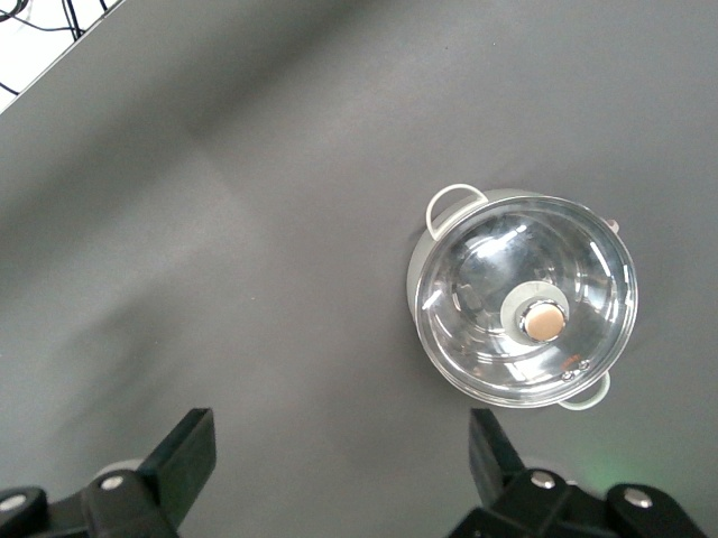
lidded pot (x, y) - 525,298
the surface at 149,70 ↔ the surface at 141,33 distance - 46 mm
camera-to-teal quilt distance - no teal quilt in this image
